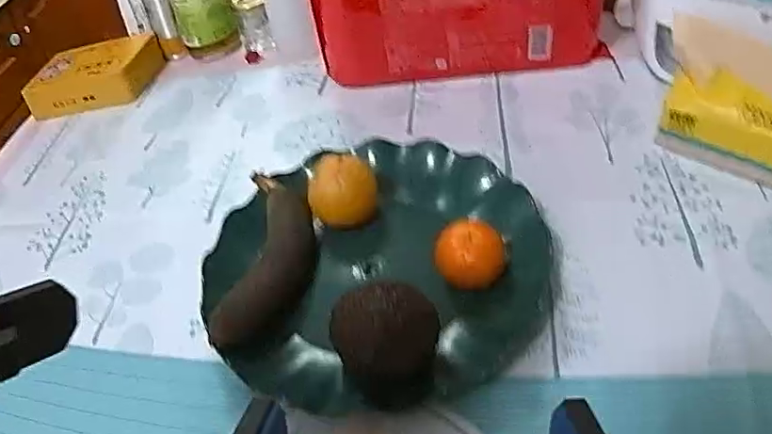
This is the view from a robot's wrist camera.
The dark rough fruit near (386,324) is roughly 60 mm across.
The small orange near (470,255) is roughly 47 mm across.
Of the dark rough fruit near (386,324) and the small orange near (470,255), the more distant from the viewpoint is the small orange.
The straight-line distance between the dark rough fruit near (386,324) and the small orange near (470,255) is 84 mm.
